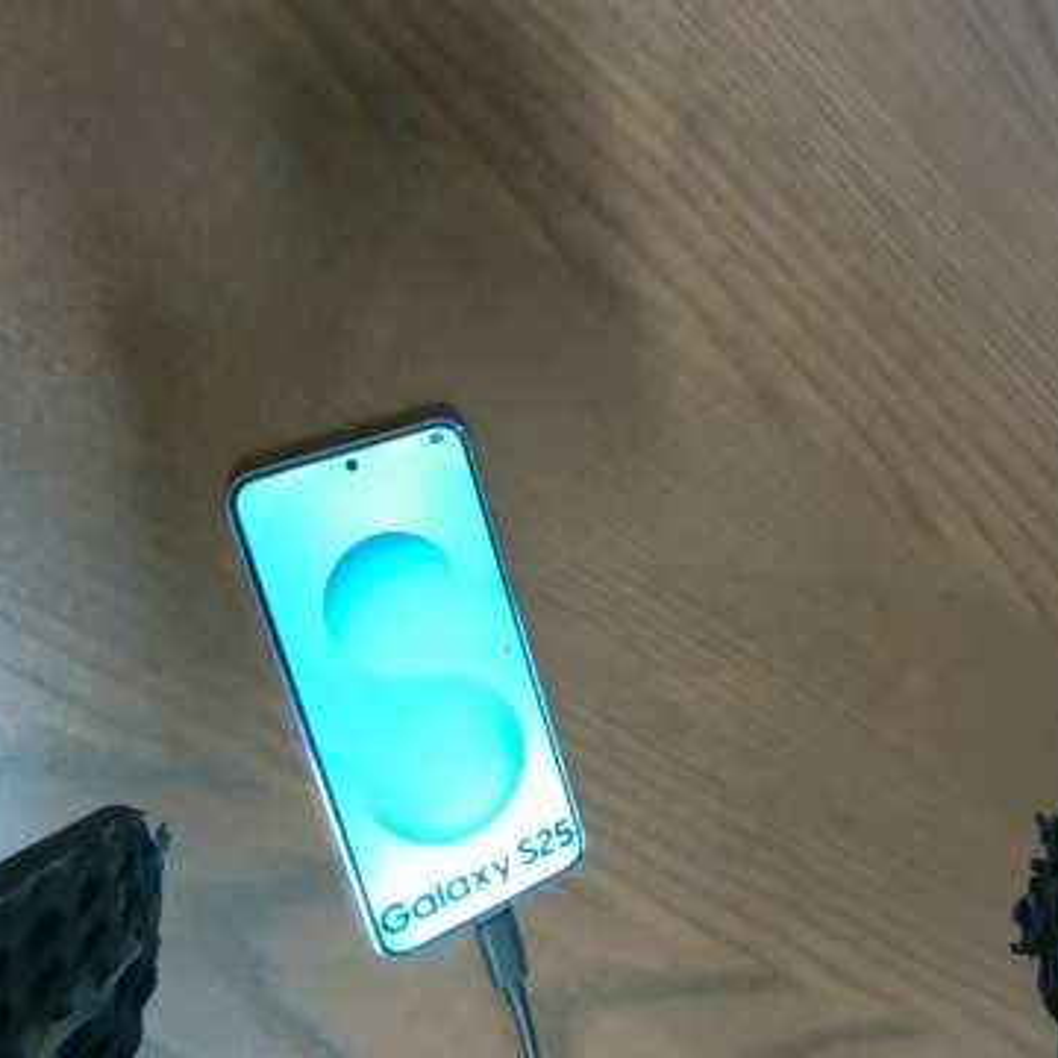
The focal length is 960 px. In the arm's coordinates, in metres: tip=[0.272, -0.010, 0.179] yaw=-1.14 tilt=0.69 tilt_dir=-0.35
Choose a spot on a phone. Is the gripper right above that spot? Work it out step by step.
Phone: pixel (360, 515)
Where the gripper would land: (235, 660)
Offset right in the image ≈ 0.030 m
Offset up in the image ≈ 0.040 m
Image right, in the arm's axes = (cos(yaw), sin(yaw)) = (cos(-1.14), sin(-1.14)) = (0.418, -0.909)
Image up, in the arm's axes = (-sin(yaw), cos(yaw)) = (0.909, 0.418)
Move = offset right × image right + offset up × image up = 0.030 × (0.418, -0.909) + 0.040 × (0.909, 0.418) = (0.049, -0.011) m
New position = tip + move = (0.272, -0.010) + (0.049, -0.011) = (0.321, -0.021) m
Distance to move = √(0.049² + (-0.011)²) = 0.050 m
Lined up (within 0.02 m)? 0.050 ≥ 0.02, so no
